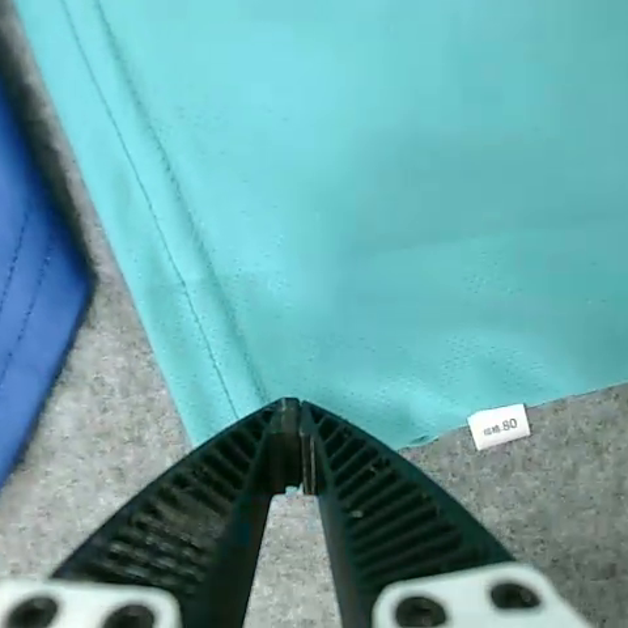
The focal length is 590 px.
- To pick up the small white label, how wide is it across?
- 1.5 cm
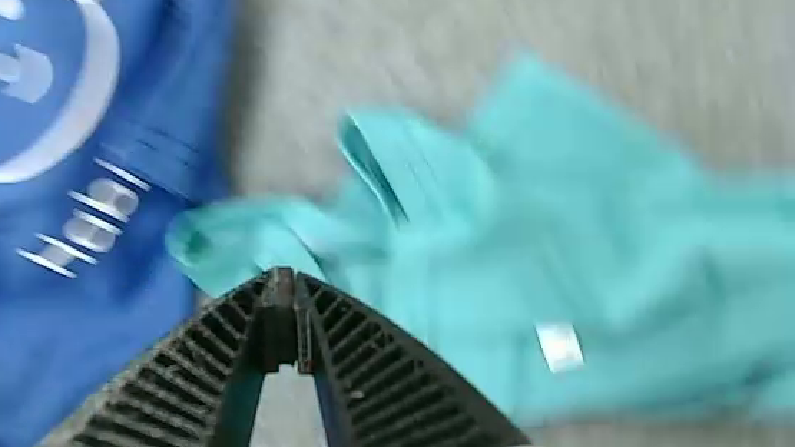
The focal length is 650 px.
- To pick up the small white tag, how wide is it across?
- 1.6 cm
